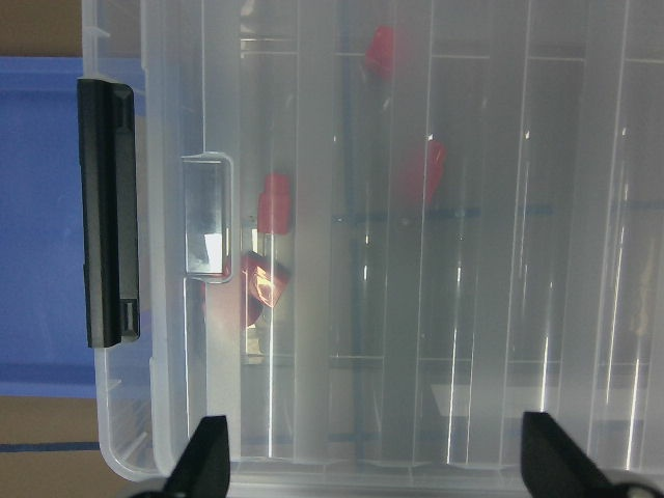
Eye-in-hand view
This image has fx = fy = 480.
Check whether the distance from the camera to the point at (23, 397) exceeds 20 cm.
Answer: Yes.
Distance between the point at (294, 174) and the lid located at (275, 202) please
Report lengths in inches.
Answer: Estimated: 0.8 in.
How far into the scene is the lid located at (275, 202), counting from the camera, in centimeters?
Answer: About 29.7 cm.
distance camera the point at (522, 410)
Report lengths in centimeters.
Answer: Maybe 29.3 cm.
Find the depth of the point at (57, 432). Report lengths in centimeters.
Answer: Maybe 51.8 cm.
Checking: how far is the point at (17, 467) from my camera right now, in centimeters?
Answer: The depth is 52.4 cm.
